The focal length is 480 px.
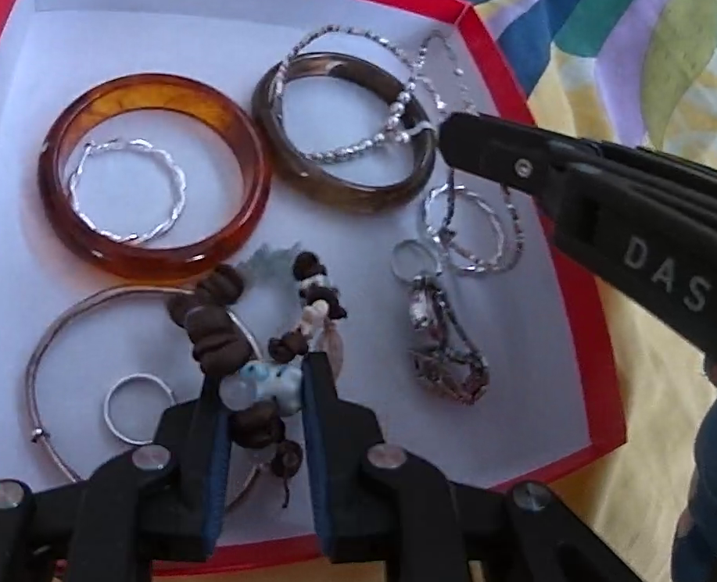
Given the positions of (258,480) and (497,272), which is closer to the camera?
(258,480)

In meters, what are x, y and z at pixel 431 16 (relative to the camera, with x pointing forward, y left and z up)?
(0.202, -0.040, 0.129)

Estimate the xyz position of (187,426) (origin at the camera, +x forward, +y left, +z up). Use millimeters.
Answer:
(88, 33, -27)

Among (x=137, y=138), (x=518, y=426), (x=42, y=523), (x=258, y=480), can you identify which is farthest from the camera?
(x=518, y=426)

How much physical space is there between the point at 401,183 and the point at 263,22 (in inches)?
3.72

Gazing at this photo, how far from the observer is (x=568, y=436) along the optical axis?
0.16m

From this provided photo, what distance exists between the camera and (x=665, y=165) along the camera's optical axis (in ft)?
0.40

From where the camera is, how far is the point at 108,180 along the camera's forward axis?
0.438 ft

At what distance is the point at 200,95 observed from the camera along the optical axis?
150mm

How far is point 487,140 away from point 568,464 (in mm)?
105

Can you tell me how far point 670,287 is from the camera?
0.07m

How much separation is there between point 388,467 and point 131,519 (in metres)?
0.04

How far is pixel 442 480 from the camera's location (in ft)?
0.26

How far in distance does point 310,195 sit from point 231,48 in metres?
0.07

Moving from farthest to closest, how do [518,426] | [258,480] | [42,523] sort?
[518,426] > [258,480] > [42,523]

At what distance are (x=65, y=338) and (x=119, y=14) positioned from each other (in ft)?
0.45

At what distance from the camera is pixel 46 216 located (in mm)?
121

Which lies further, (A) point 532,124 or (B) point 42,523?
(A) point 532,124

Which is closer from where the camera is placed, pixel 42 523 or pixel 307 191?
pixel 42 523

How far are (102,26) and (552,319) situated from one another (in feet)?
0.69

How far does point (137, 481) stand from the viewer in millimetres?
68

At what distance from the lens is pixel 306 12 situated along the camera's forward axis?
18.4cm

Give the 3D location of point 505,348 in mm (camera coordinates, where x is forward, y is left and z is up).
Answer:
(174, -55, -22)
